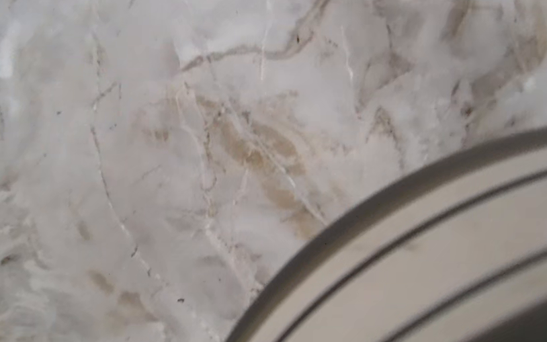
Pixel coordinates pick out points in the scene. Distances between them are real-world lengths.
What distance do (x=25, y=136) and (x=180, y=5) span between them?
0.260 feet

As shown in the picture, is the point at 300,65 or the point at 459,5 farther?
the point at 459,5

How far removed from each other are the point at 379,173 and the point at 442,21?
0.073 metres

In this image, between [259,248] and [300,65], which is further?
[300,65]

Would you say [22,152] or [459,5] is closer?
[22,152]

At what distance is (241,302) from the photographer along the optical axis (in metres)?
0.161

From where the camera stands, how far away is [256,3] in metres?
0.199

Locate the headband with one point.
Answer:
(476, 263)

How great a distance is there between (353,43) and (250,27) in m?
0.043

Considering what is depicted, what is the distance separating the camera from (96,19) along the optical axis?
17.9 cm

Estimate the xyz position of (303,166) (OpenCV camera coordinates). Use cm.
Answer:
(1.0, 0.0, 18.3)

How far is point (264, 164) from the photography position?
0.588 ft

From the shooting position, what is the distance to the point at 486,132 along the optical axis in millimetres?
208

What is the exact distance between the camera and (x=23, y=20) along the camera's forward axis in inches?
6.76

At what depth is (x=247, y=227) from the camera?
0.170 meters

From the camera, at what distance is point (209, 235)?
0.166m

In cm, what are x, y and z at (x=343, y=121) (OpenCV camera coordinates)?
(2.6, -1.7, 19.3)
